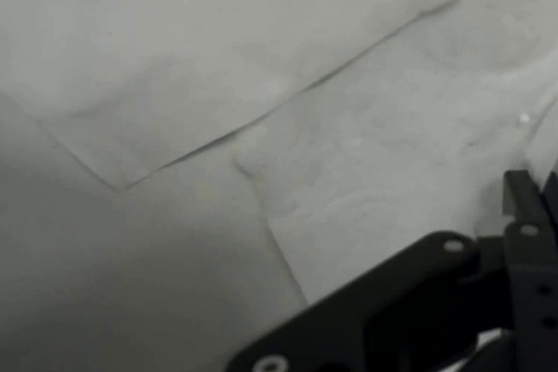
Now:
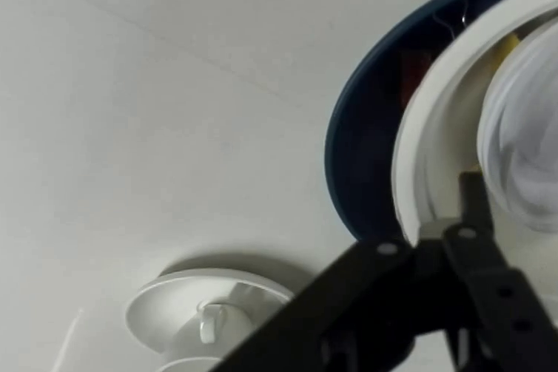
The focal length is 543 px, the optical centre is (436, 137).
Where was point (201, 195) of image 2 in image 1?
out of view
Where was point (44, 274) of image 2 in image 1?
out of view
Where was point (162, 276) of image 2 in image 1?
out of view
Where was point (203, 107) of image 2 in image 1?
out of view
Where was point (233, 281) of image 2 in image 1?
out of view
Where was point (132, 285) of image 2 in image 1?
out of view
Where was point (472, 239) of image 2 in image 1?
on the gripper
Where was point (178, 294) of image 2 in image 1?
out of view
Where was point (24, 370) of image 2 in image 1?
out of view
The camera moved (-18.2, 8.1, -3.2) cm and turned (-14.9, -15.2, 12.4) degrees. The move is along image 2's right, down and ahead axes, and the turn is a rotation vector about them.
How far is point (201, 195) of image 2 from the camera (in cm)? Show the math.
Same point in image 1: out of view, so can't triangulate
Estimated depth ≈ 30.5 cm
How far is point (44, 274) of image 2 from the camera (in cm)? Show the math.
Same point in image 1: out of view, so can't triangulate
Estimated depth ≈ 34.4 cm
